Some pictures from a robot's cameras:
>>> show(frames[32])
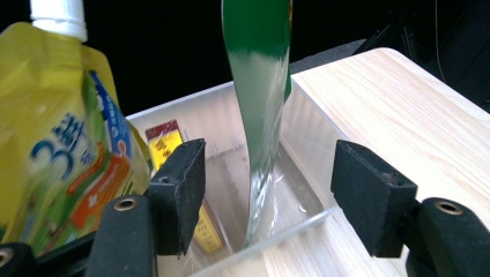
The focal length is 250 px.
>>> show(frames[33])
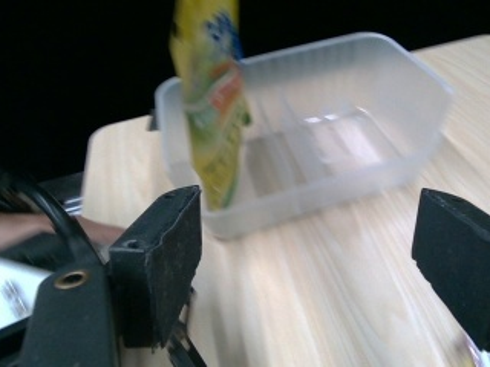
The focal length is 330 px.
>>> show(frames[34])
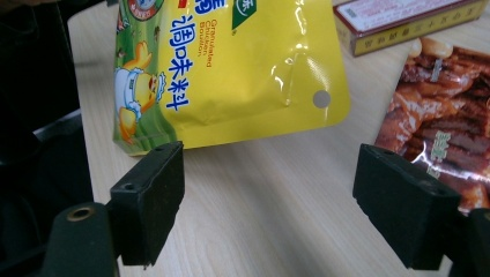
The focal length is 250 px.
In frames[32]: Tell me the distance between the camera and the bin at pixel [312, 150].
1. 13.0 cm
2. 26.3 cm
2. 26.3 cm
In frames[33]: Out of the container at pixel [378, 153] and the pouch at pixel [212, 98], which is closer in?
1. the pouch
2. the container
1. the pouch
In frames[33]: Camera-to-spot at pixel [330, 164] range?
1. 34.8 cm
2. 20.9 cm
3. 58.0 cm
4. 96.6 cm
1. 34.8 cm
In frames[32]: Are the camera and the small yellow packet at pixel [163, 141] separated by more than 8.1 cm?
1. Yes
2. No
1. Yes
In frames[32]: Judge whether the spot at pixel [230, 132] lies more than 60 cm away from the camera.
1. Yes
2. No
2. No
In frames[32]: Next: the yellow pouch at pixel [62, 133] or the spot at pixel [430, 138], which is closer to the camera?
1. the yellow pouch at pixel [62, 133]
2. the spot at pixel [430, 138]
1. the yellow pouch at pixel [62, 133]
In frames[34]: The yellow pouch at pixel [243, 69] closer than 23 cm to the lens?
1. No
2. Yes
2. Yes
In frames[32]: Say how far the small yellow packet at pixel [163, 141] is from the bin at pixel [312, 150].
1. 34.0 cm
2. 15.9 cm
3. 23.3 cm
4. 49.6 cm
2. 15.9 cm
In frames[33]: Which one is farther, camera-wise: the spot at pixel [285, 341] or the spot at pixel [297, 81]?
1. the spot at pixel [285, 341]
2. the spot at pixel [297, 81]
2. the spot at pixel [297, 81]
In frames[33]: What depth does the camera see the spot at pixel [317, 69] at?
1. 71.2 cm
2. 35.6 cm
2. 35.6 cm
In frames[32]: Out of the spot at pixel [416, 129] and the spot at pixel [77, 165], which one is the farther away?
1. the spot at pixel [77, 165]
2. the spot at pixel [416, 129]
2. the spot at pixel [416, 129]
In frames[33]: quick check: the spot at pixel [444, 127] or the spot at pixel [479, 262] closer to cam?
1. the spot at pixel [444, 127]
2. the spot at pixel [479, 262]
2. the spot at pixel [479, 262]
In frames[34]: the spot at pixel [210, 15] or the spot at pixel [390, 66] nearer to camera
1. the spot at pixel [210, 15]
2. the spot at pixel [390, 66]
1. the spot at pixel [210, 15]
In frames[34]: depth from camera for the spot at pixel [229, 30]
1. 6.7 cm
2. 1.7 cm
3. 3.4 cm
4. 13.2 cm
4. 13.2 cm
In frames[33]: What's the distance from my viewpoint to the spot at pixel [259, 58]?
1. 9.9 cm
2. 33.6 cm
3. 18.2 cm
2. 33.6 cm
